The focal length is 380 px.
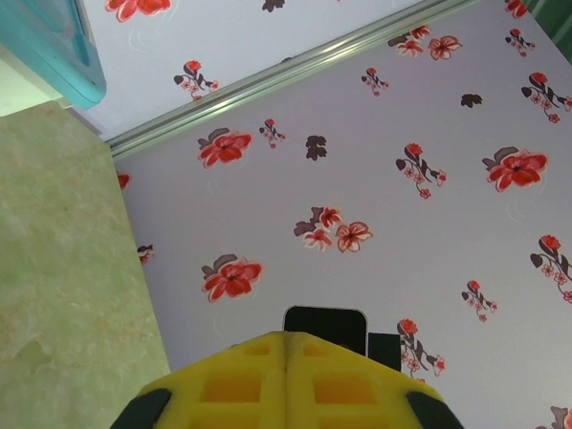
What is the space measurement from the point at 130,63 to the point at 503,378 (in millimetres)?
827

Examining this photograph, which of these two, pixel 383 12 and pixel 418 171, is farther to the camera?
pixel 383 12

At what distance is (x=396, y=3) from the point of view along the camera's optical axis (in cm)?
78.1

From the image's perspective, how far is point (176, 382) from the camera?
0.066 meters

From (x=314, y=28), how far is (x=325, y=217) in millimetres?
382

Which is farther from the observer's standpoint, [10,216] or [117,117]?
[117,117]

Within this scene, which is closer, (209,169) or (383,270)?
(383,270)

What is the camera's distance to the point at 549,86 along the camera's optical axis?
74.6 centimetres

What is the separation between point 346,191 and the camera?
74.0cm

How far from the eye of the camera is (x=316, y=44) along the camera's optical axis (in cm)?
79.2

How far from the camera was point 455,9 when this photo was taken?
81.8cm

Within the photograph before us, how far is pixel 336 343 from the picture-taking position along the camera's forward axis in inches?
7.22

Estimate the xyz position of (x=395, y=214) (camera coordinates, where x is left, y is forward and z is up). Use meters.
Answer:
(-0.208, 0.717, 0.000)

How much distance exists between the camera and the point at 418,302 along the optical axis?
668mm

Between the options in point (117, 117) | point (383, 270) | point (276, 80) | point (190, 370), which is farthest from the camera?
point (276, 80)

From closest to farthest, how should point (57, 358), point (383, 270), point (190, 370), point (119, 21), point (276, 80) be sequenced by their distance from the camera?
point (190, 370) < point (57, 358) < point (119, 21) < point (383, 270) < point (276, 80)

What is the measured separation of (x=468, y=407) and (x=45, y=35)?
0.731 m

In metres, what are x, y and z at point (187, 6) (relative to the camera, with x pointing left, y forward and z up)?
(0.157, 0.594, 0.335)

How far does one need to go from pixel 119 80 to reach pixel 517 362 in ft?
2.765

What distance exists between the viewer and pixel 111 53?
61.3 cm

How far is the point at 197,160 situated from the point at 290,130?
207 mm

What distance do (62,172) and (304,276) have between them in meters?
0.434

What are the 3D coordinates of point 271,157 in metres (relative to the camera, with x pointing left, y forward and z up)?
(0.031, 0.777, 0.119)
